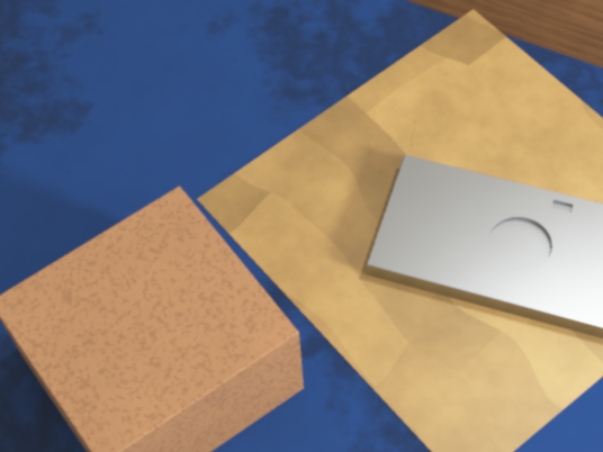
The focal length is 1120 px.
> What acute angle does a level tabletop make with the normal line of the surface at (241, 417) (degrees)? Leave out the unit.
0
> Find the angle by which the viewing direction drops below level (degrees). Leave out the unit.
59
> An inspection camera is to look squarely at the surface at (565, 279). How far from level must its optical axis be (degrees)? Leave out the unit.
90
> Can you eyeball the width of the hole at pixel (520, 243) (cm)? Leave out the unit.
5
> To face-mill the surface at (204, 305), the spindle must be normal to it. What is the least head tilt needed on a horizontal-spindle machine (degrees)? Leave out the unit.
90
